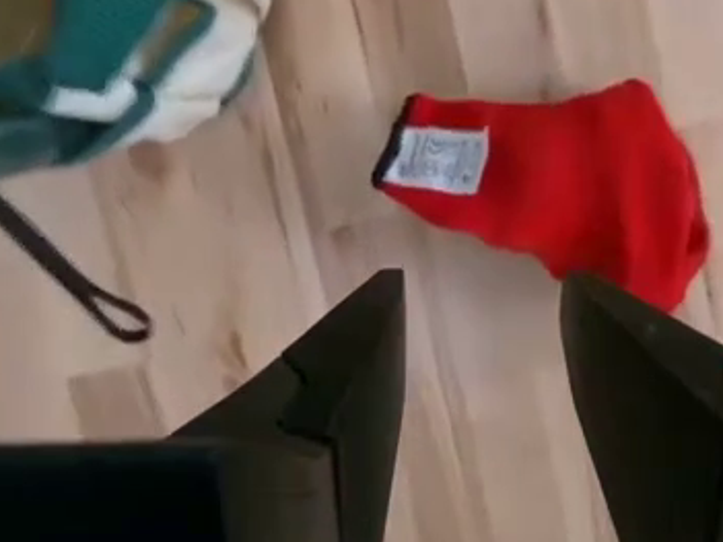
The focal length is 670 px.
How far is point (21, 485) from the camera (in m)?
0.034
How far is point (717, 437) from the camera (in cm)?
6.1
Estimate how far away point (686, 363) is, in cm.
7.2
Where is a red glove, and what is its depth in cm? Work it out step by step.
Pixel: (573, 190)
Edges: (408, 97), (707, 225)
Size in the image = sqrt((707 - 408)**2 + (225 - 97)**2) = 325 px
Physical size ~ 13.3 cm
Depth = focal length * physical size / size in the image = 670 * 13.3 / 325 = 27.4 cm
